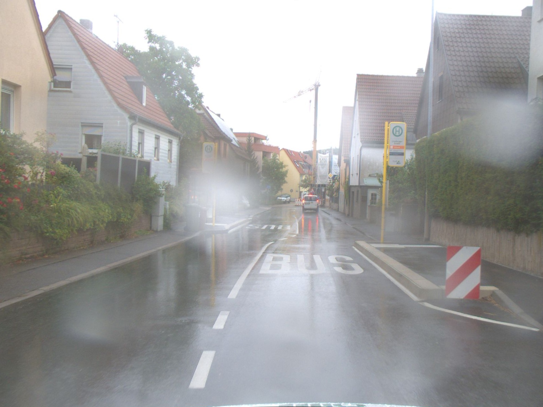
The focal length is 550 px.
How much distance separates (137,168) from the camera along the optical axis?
20.2m

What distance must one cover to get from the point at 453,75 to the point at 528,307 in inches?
715

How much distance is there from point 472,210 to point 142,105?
20.6 meters

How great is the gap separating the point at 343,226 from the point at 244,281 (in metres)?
2.56

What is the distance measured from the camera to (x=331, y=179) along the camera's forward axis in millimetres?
75037

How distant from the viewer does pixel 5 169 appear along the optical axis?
37.1 feet

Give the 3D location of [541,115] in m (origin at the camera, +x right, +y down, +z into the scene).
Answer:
(4.91, -1.52, 9.75)

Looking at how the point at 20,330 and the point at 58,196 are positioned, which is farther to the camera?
the point at 58,196

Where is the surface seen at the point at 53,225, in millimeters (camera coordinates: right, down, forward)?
(-4919, 477, 12610)

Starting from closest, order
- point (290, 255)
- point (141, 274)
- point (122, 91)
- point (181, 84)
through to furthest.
point (290, 255), point (141, 274), point (122, 91), point (181, 84)

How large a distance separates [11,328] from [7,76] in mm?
6747

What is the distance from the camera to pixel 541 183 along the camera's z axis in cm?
984

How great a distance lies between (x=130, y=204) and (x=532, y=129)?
1277cm

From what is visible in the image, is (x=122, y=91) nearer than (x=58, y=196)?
No

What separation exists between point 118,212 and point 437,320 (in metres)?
11.5

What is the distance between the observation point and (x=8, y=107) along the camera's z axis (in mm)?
15341

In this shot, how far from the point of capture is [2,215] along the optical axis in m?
11.0

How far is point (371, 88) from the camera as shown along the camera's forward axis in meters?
41.7

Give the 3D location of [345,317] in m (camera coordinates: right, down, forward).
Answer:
(0.98, 1.42, 7.16)

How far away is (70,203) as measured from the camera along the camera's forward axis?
1386 cm

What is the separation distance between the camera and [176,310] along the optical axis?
7.53m

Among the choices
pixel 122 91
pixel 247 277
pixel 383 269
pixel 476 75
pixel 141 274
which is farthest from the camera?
pixel 122 91

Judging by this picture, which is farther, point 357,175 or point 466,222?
point 357,175
